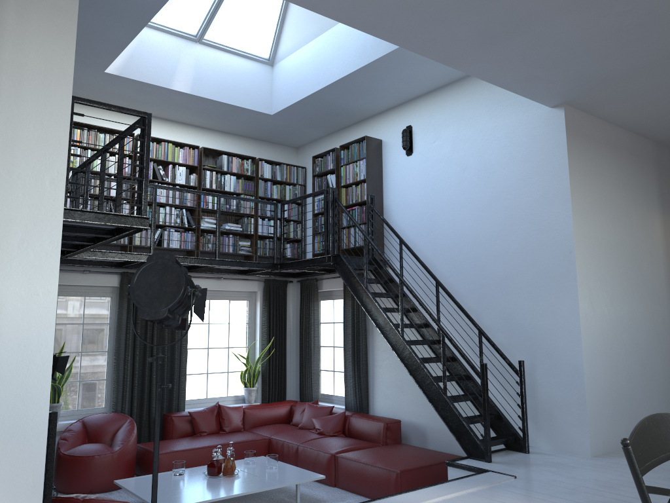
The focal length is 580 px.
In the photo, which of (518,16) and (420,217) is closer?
(518,16)

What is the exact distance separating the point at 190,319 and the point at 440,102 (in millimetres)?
4814

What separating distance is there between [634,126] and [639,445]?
597 cm

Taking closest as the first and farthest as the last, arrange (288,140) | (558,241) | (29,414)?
(29,414)
(558,241)
(288,140)

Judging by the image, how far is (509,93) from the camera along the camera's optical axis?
20.4 feet

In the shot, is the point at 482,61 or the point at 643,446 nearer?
the point at 643,446

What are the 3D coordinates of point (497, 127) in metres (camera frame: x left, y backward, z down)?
(-1.77, -6.30, -1.10)

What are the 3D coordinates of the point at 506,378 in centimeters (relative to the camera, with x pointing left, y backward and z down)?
(-175, -591, 153)

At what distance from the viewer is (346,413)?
7.32 metres

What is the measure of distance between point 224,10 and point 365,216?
3.09 metres

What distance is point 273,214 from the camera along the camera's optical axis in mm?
7860

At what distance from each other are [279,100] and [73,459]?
192 inches

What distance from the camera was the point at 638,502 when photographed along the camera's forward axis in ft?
12.6

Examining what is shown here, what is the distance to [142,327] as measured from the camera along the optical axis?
7.37 m

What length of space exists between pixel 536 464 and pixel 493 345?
118 centimetres

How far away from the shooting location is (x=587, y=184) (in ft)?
19.0

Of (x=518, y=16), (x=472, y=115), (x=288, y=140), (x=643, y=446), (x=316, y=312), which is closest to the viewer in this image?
(x=643, y=446)

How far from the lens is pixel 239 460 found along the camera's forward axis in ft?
20.8

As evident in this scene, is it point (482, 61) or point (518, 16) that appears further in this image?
point (482, 61)

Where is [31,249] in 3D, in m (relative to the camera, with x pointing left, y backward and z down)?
(1.36, -2.58, 0.09)

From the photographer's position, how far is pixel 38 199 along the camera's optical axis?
104 inches

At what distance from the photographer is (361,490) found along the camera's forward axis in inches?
229

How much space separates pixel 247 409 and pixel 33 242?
18.8 feet
